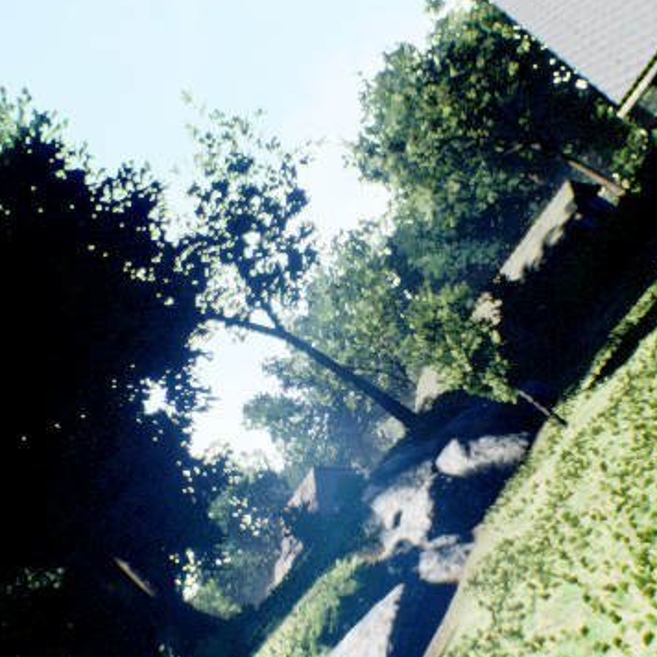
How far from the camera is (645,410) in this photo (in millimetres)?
10302

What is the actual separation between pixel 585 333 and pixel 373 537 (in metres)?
13.7

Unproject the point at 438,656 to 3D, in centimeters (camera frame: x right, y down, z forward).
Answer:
(198, 593, 1017)

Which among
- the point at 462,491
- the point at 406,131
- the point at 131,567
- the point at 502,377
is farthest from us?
the point at 406,131

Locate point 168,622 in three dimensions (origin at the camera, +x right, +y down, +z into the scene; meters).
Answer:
(-7.60, 14.00, 26.52)

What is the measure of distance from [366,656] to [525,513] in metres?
4.41

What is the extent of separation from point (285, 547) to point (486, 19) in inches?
2417

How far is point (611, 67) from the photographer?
1054 cm

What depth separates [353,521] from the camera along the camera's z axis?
19264 mm

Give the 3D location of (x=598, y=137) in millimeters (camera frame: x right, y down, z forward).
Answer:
(34724, -24181, 80255)

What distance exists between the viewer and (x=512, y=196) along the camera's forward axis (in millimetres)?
80937

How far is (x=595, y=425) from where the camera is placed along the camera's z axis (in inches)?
489

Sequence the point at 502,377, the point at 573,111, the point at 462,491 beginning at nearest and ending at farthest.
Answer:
the point at 502,377 → the point at 462,491 → the point at 573,111

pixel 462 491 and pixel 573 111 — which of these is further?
pixel 573 111

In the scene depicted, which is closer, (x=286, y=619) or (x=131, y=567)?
(x=286, y=619)

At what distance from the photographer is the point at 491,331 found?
15.3m

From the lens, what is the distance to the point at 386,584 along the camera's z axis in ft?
46.0

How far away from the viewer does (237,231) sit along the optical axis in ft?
105

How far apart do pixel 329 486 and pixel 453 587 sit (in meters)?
61.9

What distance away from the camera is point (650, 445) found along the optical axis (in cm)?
861

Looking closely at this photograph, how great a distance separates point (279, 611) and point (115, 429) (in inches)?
626

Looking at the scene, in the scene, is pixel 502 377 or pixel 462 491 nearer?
pixel 502 377

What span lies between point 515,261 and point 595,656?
43522 mm
